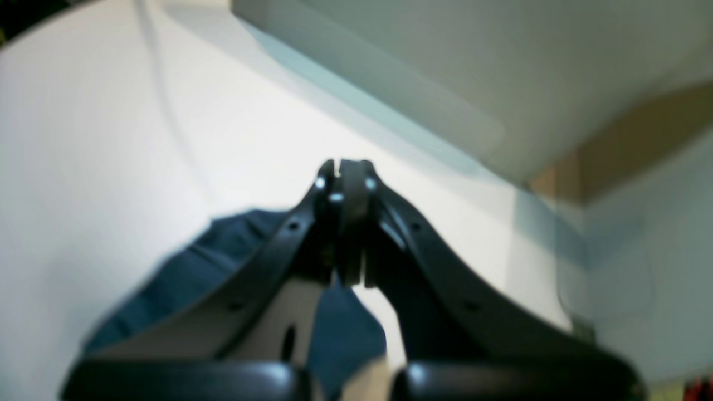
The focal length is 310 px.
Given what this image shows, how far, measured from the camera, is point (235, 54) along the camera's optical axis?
55.5 cm

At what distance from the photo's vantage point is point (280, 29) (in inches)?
23.93

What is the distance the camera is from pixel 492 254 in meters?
0.504

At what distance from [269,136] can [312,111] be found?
100 mm

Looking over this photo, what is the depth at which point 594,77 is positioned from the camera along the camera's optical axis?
1.450 feet

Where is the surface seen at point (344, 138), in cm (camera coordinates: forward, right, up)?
(53.4, -2.2, 10.8)

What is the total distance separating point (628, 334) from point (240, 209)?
1.883 feet

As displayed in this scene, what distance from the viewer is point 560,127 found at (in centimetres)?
51.7

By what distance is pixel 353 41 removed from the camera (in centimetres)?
56.5

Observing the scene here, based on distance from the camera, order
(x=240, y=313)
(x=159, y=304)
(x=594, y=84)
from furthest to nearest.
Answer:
1. (x=594, y=84)
2. (x=159, y=304)
3. (x=240, y=313)

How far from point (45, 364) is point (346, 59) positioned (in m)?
0.596

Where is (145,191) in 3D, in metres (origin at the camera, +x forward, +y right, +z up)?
(0.382, -0.266, 0.012)

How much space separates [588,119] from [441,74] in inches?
9.71

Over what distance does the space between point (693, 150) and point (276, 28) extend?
29.67 inches

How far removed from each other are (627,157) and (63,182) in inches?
36.00

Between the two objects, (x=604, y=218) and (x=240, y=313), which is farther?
(x=604, y=218)

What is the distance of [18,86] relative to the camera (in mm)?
397

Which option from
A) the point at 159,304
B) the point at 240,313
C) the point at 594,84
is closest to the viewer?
the point at 240,313

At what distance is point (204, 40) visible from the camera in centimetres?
54.8

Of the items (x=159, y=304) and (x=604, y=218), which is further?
(x=604, y=218)

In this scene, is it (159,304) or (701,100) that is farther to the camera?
(701,100)

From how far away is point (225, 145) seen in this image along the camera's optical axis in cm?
45.3

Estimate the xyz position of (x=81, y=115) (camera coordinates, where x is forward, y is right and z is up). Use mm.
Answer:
(404, -370, 114)
